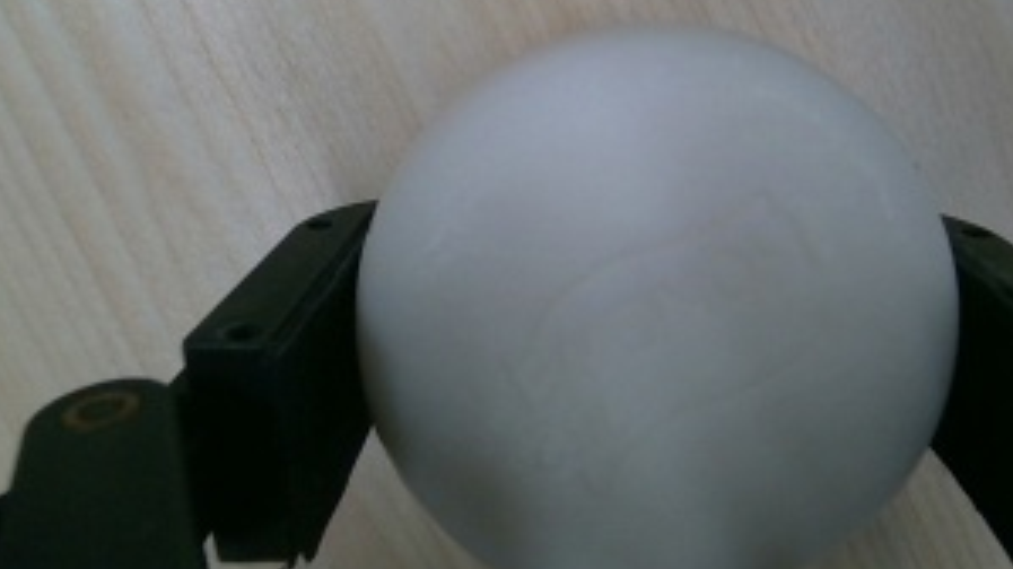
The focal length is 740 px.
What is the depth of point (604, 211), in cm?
6.4
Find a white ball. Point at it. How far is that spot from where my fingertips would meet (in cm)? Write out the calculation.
Where the fingertips would meet: pixel (619, 235), depth ~ 11.2 cm
White ball: pixel (658, 286), depth ~ 6.4 cm
Ahead = object depth - fingertip depth = 6.4 - 11.2 = -4.8 cm
Right of the fingertips ~ 0.0 cm
Down from the fingertips ~ 0.2 cm
Straight-line distance = sqrt(ahead**2 + right**2 + down**2) = sqrt((-4.8)**2 + 0.0**2 + 0.2**2) = 4.8 cm
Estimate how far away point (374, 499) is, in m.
0.116
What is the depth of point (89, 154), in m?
0.108
